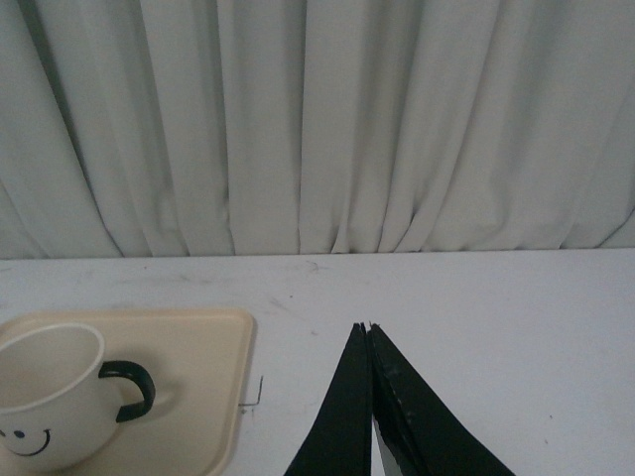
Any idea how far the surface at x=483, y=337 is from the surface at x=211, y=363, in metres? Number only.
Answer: 0.318
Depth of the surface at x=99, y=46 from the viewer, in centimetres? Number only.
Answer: 42.2
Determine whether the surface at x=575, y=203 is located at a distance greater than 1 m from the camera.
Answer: no
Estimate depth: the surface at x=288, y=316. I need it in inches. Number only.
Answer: 19.9
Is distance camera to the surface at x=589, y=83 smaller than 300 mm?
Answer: no
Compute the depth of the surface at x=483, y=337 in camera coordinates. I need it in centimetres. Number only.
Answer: 47.1
